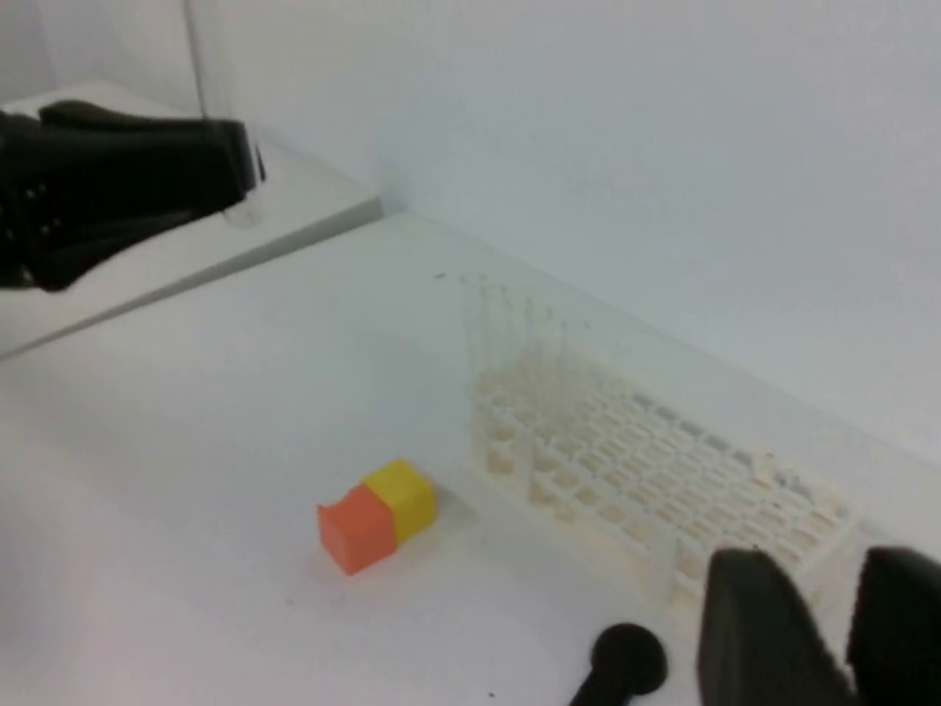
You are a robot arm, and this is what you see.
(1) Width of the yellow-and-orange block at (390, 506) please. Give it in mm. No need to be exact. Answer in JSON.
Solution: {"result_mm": 48}
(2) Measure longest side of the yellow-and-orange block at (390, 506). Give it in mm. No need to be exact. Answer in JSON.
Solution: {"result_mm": 79}
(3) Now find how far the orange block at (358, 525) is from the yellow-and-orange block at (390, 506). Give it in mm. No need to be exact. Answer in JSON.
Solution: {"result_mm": 25}
